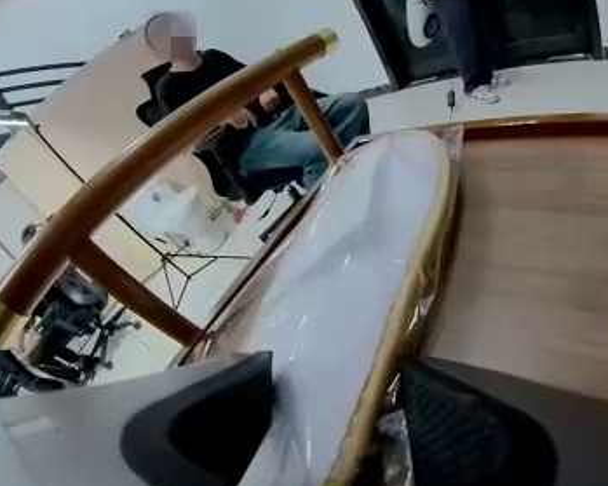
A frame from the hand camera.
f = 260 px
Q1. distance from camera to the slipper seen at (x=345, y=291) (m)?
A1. Approximately 0.129 m.

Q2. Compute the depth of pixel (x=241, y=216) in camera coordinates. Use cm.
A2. Approximately 242.5 cm.

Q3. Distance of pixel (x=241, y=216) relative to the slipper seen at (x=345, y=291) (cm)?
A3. Approximately 238.8 cm.

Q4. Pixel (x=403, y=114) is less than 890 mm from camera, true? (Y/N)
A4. N.

